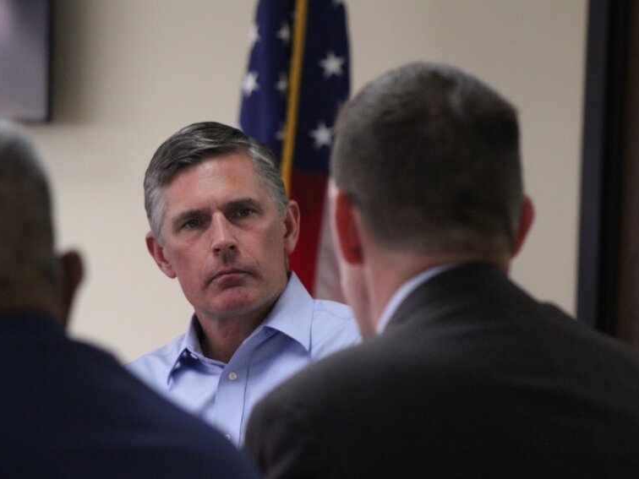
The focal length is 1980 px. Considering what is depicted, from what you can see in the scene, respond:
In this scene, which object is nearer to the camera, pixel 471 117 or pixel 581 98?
pixel 471 117

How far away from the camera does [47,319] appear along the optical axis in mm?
1834

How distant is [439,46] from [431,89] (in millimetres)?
4446

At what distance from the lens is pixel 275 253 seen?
453 cm

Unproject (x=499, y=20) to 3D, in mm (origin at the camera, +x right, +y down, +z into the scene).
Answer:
(596, -723, 6537)

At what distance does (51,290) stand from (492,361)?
19.4 inches

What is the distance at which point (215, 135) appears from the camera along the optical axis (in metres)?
4.62

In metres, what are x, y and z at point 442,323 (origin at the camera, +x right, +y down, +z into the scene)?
(0.14, 0.09, 2.19)

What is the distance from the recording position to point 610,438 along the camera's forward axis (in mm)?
2098

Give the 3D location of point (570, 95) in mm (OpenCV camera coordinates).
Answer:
(799, -461, 6318)

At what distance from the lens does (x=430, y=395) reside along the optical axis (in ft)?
6.72

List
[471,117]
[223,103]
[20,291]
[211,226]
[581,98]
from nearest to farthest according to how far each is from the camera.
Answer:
[20,291]
[471,117]
[211,226]
[581,98]
[223,103]

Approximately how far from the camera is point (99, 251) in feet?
26.7

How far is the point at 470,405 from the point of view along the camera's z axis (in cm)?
205

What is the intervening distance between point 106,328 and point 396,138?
6004 mm

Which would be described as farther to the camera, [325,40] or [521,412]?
[325,40]

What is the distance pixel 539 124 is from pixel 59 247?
4502mm

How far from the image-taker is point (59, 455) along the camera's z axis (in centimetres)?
170

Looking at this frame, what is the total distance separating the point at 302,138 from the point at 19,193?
4.40 metres

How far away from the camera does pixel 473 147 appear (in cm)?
227

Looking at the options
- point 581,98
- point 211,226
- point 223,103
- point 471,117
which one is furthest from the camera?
point 223,103

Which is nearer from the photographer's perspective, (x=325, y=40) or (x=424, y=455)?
(x=424, y=455)

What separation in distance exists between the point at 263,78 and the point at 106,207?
6.45ft
